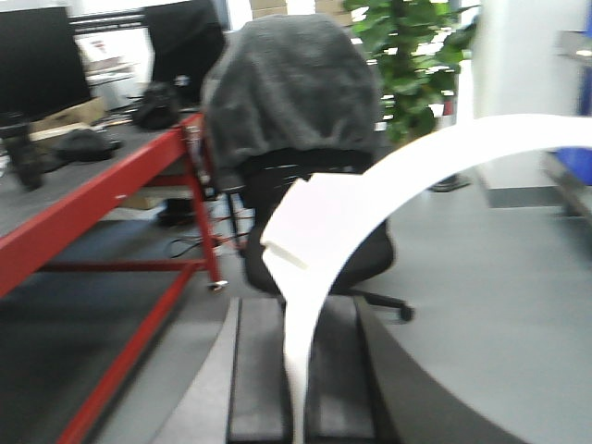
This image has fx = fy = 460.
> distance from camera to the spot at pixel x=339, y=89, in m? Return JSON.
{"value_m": 1.55}
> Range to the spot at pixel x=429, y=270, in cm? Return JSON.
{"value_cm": 190}
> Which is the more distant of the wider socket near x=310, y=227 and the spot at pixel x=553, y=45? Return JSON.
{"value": "spot at pixel x=553, y=45"}
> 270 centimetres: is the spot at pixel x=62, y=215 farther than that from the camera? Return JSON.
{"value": false}
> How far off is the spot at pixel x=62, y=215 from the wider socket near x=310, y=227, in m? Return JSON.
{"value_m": 1.15}
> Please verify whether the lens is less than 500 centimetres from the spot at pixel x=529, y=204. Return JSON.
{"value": true}
